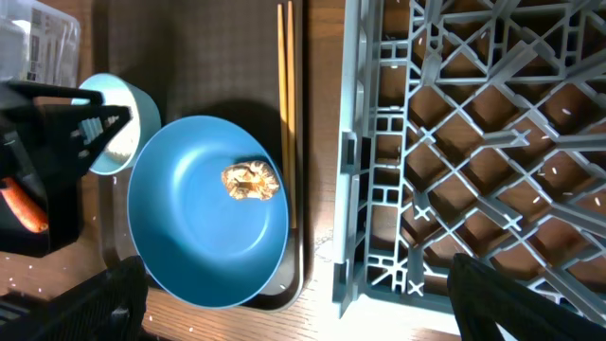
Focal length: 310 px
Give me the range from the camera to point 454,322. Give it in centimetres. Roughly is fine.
8 centimetres.
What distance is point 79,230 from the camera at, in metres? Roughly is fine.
0.46 metres.
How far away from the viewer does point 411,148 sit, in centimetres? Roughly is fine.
28 centimetres.
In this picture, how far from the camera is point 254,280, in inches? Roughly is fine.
12 inches.
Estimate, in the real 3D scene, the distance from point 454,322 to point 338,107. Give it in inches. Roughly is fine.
10 inches.
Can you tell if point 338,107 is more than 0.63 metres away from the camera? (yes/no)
No.
